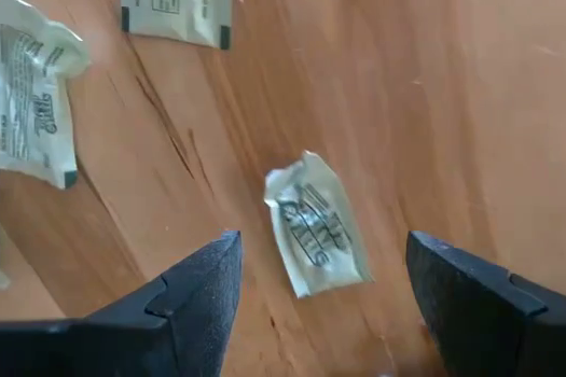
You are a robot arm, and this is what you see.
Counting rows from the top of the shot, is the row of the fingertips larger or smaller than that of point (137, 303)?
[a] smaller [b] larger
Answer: [a]
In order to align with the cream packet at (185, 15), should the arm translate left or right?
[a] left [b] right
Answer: [a]
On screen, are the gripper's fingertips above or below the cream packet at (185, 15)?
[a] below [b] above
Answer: [a]
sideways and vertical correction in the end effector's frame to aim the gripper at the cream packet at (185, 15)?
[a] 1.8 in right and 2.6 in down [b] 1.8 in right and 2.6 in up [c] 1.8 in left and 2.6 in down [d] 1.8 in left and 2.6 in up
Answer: [d]
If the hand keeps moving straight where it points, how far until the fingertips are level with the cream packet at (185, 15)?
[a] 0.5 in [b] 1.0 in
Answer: [b]
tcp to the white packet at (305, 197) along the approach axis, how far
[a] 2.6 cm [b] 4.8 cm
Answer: [a]
